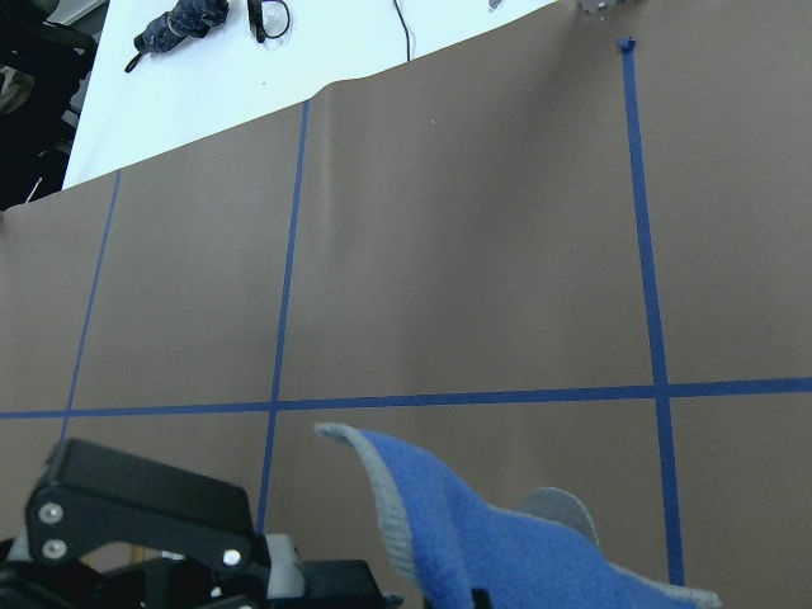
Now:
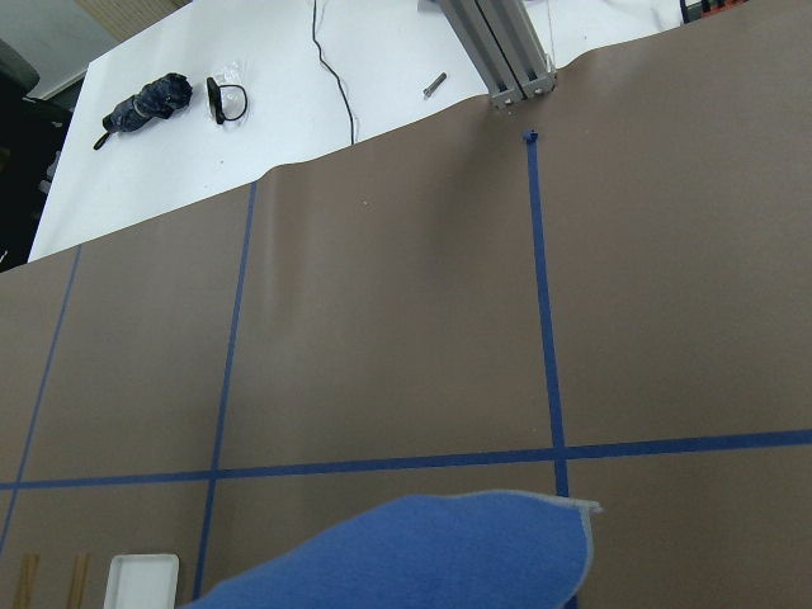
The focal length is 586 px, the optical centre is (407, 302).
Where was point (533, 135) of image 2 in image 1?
[630, 42]
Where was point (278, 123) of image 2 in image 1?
[325, 40]
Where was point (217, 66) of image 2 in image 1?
out of view
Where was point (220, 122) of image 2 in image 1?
[260, 40]
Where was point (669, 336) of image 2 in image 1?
[793, 266]
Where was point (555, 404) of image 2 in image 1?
[656, 338]
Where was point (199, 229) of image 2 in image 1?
[248, 152]
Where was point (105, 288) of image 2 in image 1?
[149, 215]
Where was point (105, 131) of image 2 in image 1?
[137, 52]
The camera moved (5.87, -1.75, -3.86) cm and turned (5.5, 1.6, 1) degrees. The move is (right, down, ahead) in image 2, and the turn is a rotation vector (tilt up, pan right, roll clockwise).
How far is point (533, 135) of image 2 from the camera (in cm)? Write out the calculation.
In image 1: (630, 42)
Lens distortion: small
Corrected for the turn = (630, 42) rotated by (-5.5, -1.6, -1) degrees = (600, 105)
Disparity in x = 600 − 533 = 67 px
Pixels from centre = 600 − 407 = 193 px
Depth = (focal length × move right − pixels from centre × move ahead) ÷ disparity = (586 × 5.87 − 193 × (-3.86)) ÷ 67 = (3439.82 − (-744.98)) ÷ 67 = 4184.8 ÷ 67 = 62.5 cm
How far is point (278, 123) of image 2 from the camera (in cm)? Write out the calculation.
In image 1: (325, 40)
Lens distortion: small
Corrected for the turn = (325, 40) rotated by (-5.5, -1.6, -1) degrees = (308, 105)
Disparity in x = 308 − 278 = 30 px
Pixels from centre = 308 − 407 = -99 px
Depth = (focal length × move right − pixels from centre × move ahead) ÷ disparity = (586 × 5.87 − (-99) × (-3.86)) ÷ 30 = (3439.82 − 382.14) ÷ 30 = 3057.68 ÷ 30 = 101.9 cm
